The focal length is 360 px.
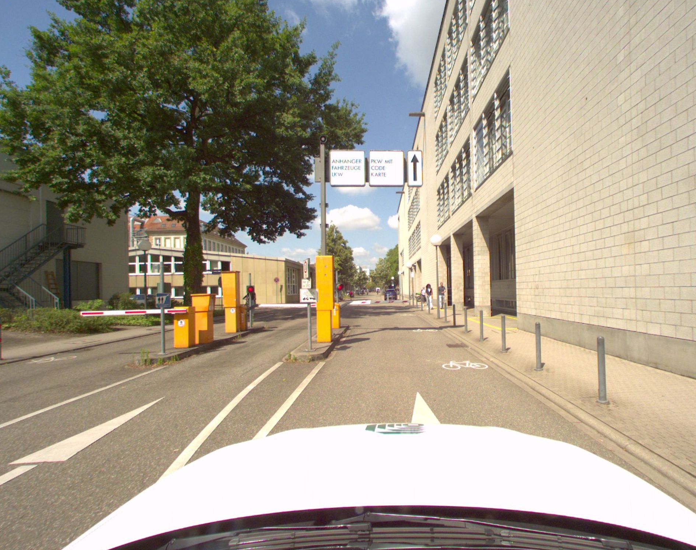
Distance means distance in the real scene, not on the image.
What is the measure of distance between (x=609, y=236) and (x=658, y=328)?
6.74 ft

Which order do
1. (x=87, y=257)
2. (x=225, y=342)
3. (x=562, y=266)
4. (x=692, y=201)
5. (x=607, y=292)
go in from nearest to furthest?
(x=692, y=201), (x=607, y=292), (x=562, y=266), (x=225, y=342), (x=87, y=257)

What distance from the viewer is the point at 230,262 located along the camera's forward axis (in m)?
39.2

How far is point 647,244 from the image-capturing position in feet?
18.4

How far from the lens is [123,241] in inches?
1046

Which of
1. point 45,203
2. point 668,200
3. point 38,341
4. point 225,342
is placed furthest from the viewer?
point 45,203

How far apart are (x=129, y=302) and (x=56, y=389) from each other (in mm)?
17132

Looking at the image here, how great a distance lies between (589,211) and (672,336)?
10.6ft

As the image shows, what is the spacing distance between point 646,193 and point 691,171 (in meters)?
0.90

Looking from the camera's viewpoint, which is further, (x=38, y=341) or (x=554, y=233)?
(x=38, y=341)

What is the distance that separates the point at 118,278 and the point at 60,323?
12999 mm

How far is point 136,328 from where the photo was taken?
55.0 feet

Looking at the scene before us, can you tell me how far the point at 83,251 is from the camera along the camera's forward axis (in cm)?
2327

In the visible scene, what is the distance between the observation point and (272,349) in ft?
30.6

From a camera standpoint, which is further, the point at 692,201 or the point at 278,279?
the point at 278,279

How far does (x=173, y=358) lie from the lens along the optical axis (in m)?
8.24

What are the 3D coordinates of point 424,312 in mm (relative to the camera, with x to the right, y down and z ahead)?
(4667, 2241, 20819)

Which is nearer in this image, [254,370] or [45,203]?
[254,370]

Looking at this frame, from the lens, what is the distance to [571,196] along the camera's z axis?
8016 millimetres

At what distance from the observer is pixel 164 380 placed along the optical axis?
258 inches

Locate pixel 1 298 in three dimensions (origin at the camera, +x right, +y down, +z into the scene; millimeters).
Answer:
(-14105, 1008, 16617)

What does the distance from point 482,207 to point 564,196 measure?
714 centimetres

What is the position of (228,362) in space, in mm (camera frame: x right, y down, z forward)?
(-2457, 1849, 7876)
